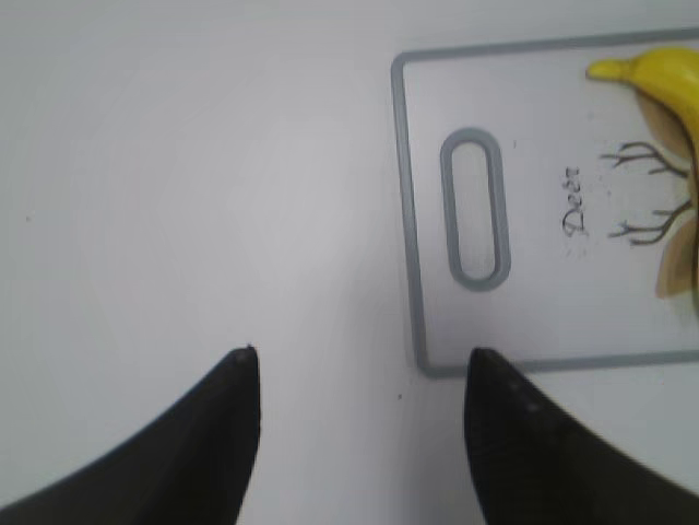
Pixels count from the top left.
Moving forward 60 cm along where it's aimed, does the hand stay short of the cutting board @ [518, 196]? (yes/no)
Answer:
no
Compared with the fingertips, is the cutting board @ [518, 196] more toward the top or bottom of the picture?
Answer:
top
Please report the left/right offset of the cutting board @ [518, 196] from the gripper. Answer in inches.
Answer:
4.1 to the right
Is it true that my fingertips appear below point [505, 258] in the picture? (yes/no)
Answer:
yes
